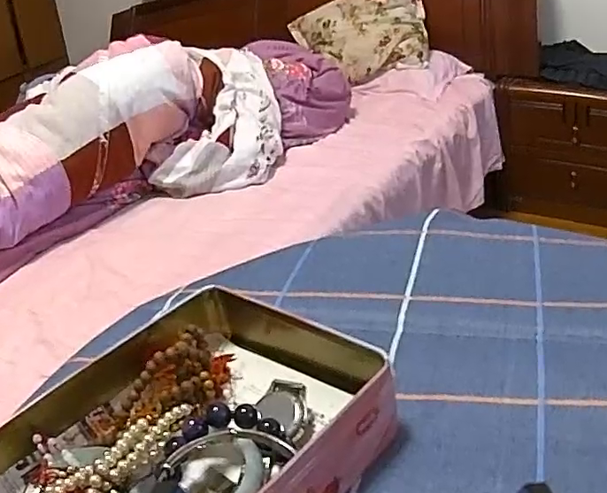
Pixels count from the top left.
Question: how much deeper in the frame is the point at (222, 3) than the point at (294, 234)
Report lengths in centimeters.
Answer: 133.2 cm

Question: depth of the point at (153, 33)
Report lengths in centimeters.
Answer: 243.1 cm

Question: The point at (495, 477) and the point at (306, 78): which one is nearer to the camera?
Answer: the point at (495, 477)

